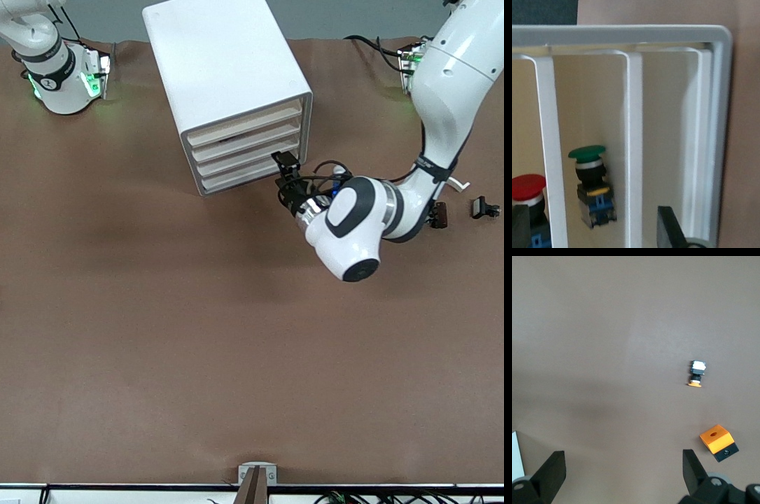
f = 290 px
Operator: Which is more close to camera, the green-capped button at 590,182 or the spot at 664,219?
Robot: spot at 664,219
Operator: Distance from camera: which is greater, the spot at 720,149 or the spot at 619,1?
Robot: spot at 619,1
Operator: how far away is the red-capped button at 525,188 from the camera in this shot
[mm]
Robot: 263
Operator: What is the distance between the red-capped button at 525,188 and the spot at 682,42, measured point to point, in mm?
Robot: 188
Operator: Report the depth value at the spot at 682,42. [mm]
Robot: 225
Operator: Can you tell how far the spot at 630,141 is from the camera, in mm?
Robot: 224
